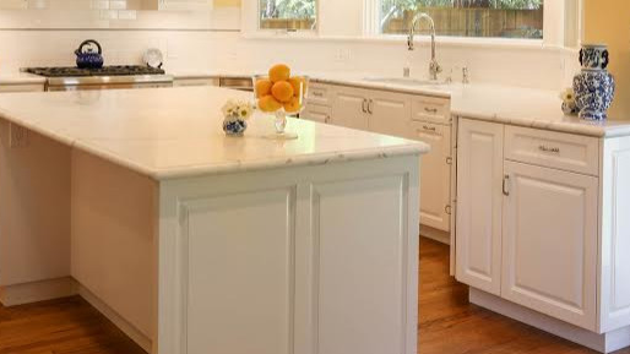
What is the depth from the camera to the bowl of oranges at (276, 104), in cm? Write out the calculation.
Opposite edges: (279, 63), (279, 136)
Real span across the view: about 25.3 cm
Apparent span = 136 - 63 = 73 px
Focal length: about 870 px
Depth = focal length * real span / apparent span = 870 * 25.3 / 73 = 301.5 cm
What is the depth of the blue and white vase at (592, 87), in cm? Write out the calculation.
Opposite edges: (597, 44), (589, 121)
Real span across the view: about 32.1 cm
Apparent span = sqrt((597 - 589)^2 + (121 - 44)^2) = 77 px
Depth = focal length * real span / apparent span = 870 * 32.1 / 77 = 362.7 cm
